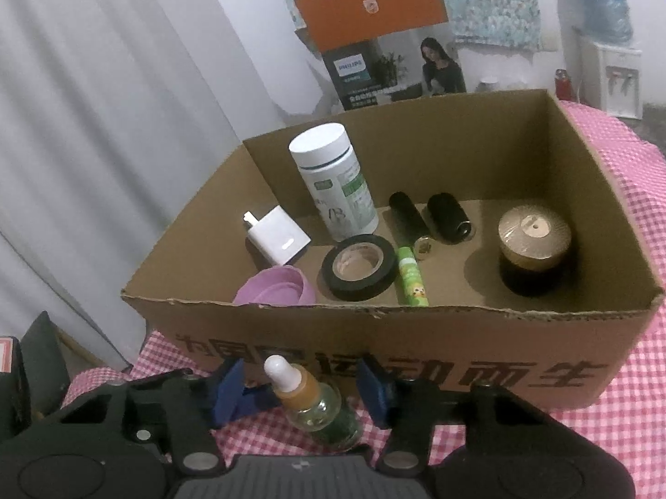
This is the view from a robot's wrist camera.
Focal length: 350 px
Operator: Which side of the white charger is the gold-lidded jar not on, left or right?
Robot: left
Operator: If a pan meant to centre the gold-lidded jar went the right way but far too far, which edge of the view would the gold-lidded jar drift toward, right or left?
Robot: left
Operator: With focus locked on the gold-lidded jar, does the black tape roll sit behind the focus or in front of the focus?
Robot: behind the focus
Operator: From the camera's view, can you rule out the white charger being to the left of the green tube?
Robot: no
